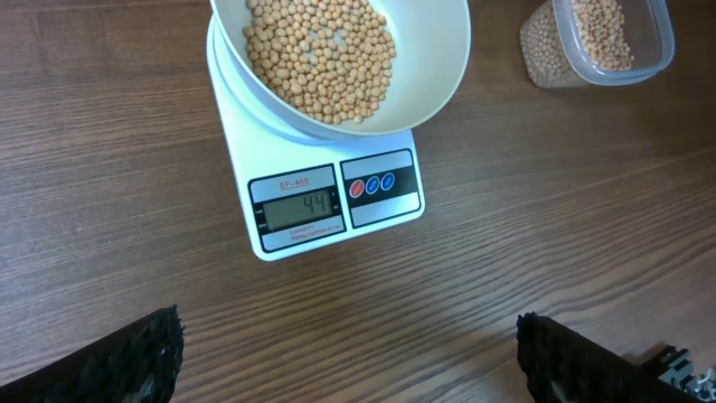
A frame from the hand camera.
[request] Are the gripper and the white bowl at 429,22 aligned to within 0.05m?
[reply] no
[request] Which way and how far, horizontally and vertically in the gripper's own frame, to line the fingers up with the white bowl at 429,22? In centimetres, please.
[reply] You'd move 5.3cm right and 7.4cm up.
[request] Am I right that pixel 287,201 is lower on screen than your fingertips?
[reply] No.
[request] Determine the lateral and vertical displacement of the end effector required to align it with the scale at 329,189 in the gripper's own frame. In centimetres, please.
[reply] The gripper should go 2.3cm left and 4.5cm down.
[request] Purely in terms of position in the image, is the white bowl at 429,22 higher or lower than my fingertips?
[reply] The white bowl at 429,22 is higher in the image.
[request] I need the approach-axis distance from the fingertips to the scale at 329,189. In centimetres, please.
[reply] It's 19.1cm.
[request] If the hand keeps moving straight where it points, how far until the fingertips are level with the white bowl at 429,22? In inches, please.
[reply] 9.2in forward.
